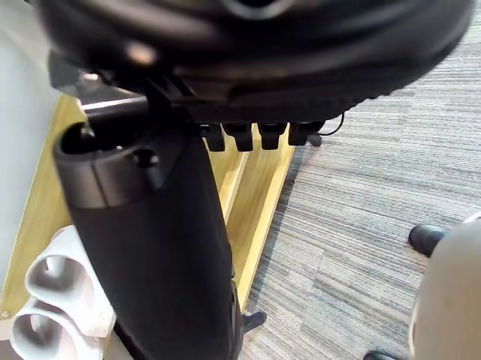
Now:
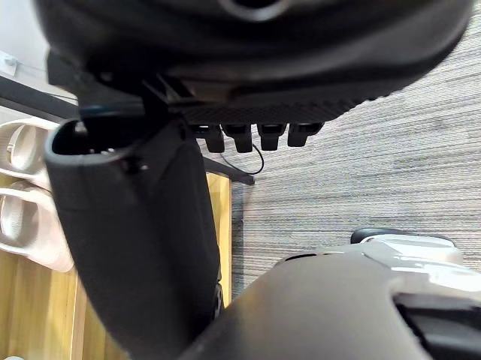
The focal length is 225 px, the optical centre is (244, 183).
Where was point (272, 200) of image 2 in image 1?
[334, 168]
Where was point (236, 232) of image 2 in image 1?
[285, 190]
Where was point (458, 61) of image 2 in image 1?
out of view
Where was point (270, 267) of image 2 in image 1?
[309, 232]
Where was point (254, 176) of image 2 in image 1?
[321, 139]
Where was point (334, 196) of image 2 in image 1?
[409, 183]
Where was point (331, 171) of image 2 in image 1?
[415, 155]
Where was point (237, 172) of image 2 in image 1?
hidden
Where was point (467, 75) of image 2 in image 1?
out of view
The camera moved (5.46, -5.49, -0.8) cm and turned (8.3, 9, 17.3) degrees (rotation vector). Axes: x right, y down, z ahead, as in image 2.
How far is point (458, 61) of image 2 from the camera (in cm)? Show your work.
Match in image 1: out of view, so can't triangulate
Depth by eye ≈ 48.2 cm
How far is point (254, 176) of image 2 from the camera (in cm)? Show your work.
Match in image 1: (321, 139)
Lens distortion: small
With the camera's turn undone = (321, 139) rotated by (-8.3, -9, -17.3) degrees = (272, 158)
Parallax in x = 272 - 254 = 18 px
Pixels from centre = 272 - 244 = 28 px
Depth = (focal length * move right - pixels from centre * move ahead) / parallax = (225 * 5.46 - 28 * (-0.8)) / 18 = (1228.5 - (-22.4)) / 18 = 1250.9 / 18 = 69.5 cm
